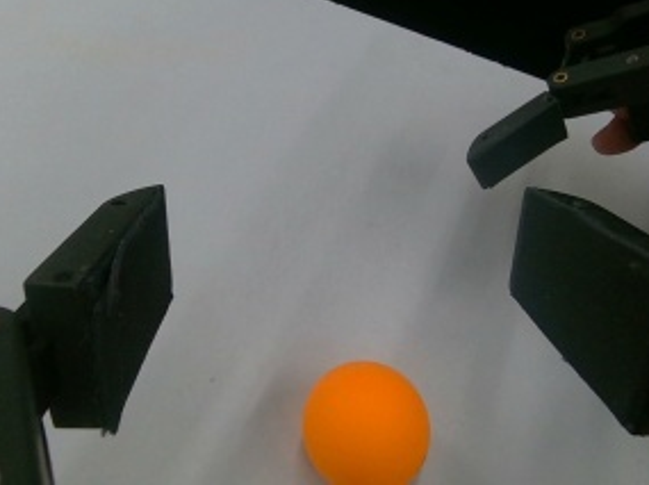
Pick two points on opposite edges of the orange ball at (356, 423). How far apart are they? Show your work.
Physical size ≈ 3.8 cm
Edge pixels: (304, 423), (429, 423)
Size in the image = 429 − 304 = 125 px
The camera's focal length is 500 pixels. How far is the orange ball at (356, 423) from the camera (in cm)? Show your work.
Distance from the camera = focal length × physical size ÷ size in the image = 500 × 3.8 ÷ 125 = 15.2 cm
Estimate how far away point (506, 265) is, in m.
0.232
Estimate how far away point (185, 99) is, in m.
0.269
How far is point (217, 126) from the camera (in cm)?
26.0
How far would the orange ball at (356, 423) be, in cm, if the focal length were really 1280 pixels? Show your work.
Distance from the camera = focal length × physical size ÷ size in the image = 1280 × 3.8 ÷ 125 = 38.9 cm
